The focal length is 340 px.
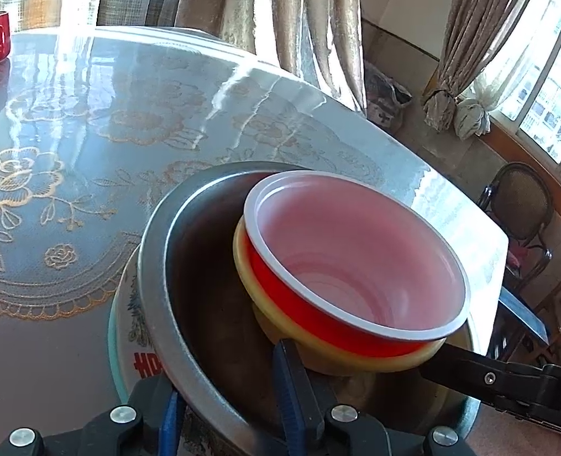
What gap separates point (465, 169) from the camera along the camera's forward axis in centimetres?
194.9

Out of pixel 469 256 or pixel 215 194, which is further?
pixel 469 256

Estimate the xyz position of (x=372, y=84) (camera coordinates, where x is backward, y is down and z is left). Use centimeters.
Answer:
(-205.6, -95.1, -62.9)

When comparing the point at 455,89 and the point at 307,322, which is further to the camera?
the point at 455,89

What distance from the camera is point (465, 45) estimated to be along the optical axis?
1.618m

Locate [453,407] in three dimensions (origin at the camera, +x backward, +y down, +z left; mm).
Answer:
(-127, 80, -84)

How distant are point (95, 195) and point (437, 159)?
7.268 feet

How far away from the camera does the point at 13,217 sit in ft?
0.581

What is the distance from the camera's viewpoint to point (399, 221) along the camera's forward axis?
17.8 centimetres

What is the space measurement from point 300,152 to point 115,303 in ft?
1.036

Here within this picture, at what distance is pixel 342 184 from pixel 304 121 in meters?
0.342

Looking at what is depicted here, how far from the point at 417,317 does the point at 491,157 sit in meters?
2.157

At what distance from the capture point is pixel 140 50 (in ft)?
1.772

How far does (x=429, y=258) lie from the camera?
165mm

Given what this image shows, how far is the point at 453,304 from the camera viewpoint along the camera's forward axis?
135 mm

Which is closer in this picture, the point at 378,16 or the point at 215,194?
the point at 215,194

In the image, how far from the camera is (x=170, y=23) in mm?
952

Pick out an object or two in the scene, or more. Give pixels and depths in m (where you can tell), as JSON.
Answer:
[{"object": "red bowl", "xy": [350, 272], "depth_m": 0.185}, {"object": "yellow bowl", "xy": [372, 360], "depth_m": 0.110}, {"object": "wide steel bowl", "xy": [178, 316]}]
